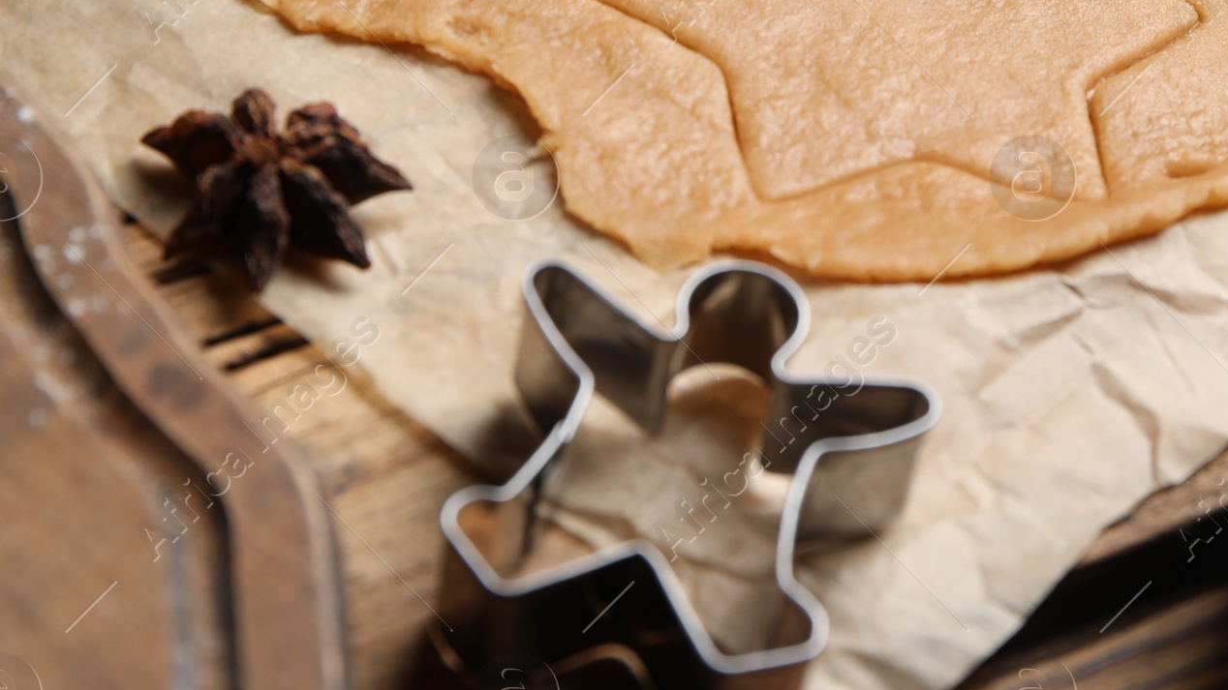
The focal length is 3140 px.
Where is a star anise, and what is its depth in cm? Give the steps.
Position in the image: (272, 183)
Edges: (140, 141), (407, 185)
Span in pixels = √((407 − 140)² + (185 − 141)²) = 271 px
Real span ≈ 3.0 cm
Distance = focal length × real span ÷ span in pixels = 3140 × 3.0 ÷ 271 = 34.8 cm
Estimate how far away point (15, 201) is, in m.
0.336
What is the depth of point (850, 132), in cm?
36.9
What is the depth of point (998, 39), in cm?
38.1
